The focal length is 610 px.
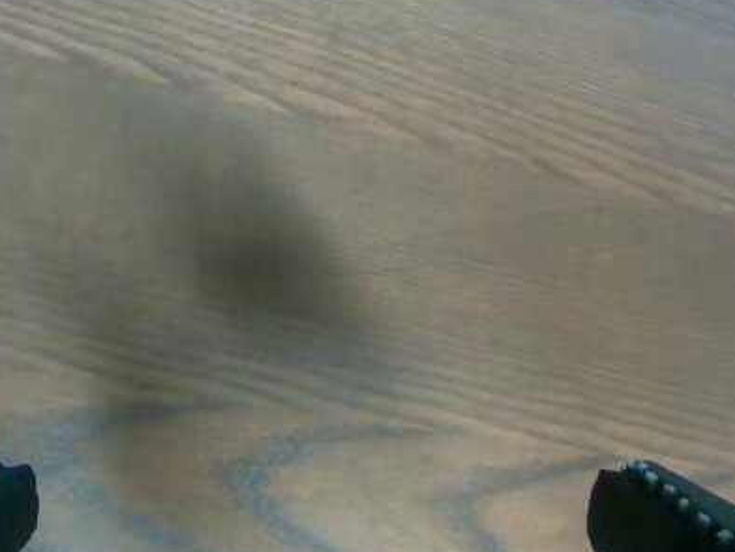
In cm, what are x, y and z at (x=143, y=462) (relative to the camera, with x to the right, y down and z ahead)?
(-10.4, 8.6, 27.3)

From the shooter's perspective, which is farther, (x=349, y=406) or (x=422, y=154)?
(x=422, y=154)

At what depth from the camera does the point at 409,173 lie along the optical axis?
0.383 metres

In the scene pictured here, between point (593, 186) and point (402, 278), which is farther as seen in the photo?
point (593, 186)

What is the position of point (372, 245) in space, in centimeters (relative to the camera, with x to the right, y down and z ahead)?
(0.2, -1.8, 35.6)

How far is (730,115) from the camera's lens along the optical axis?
1.660 ft

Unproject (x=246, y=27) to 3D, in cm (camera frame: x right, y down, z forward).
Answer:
(-7.8, -16.0, 38.8)

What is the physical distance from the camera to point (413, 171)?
385 millimetres

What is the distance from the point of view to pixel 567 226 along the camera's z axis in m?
0.407

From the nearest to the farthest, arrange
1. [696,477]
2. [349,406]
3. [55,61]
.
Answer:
[349,406], [55,61], [696,477]

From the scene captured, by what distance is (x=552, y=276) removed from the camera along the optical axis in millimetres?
387

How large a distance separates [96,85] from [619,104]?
367 mm

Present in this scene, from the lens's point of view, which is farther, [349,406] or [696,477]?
[696,477]

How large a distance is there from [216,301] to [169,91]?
134mm

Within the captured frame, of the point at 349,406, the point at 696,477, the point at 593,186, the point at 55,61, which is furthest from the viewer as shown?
the point at 593,186

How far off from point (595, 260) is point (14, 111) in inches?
14.10

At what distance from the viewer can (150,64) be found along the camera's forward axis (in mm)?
355

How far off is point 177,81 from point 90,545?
0.837 feet

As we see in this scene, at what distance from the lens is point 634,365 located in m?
0.381

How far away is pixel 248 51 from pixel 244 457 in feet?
0.812

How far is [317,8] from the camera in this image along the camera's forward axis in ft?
1.356

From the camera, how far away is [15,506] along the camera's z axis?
9.1 centimetres

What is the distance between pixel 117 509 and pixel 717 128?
1.635 feet
